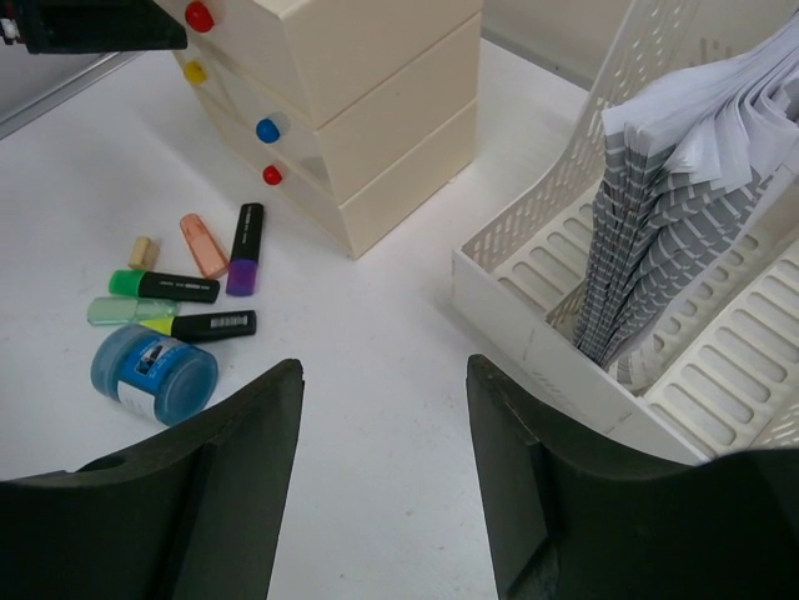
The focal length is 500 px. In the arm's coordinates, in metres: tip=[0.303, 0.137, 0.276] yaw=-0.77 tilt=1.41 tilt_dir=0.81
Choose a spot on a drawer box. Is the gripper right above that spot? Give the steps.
Drawer box: at (322, 53)
Where the gripper would land: (418, 503)
Gap right in the picture ≈ -0.042 m
Gap up in the picture ≈ 0.217 m
Picture right, in the arm's axes = (cos(yaw), sin(yaw)) = (cos(-0.77), sin(-0.77)) = (0.718, -0.696)
Picture up, in the arm's axes = (-sin(yaw), cos(yaw)) = (0.696, 0.718)
Move = gap right × picture right + gap up × picture up = -0.042 × (0.718, -0.696) + 0.217 × (0.696, 0.718) = (0.121, 0.185) m
Target = tip + move = (0.303, 0.137) + (0.121, 0.185) = (0.424, 0.322) m
Distance to move = √(0.121² + 0.185²) = 0.221 m
Lined up (within 0.02 m)? 0.221 ≥ 0.02, so no
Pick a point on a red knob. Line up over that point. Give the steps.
Red knob: at (204, 19)
Where the gripper would land: (418, 503)
Gap right in the picture ≈ -0.129 m
Gap up in the picture ≈ 0.276 m
Picture right, in the arm's axes = (cos(yaw), sin(yaw)) = (cos(-0.77), sin(-0.77)) = (0.718, -0.696)
Picture up, in the arm's axes = (-sin(yaw), cos(yaw)) = (0.696, 0.718)
Move = gap right × picture right + gap up × picture up = -0.129 × (0.718, -0.696) + 0.276 × (0.696, 0.718) = (0.099, 0.288) m
Target = tip + move = (0.303, 0.137) + (0.099, 0.288) = (0.402, 0.425) m
Distance to move = √(0.099² + 0.288²) = 0.305 m
Already lined up (within 0.02 m)? 0.305 ≥ 0.02, so no
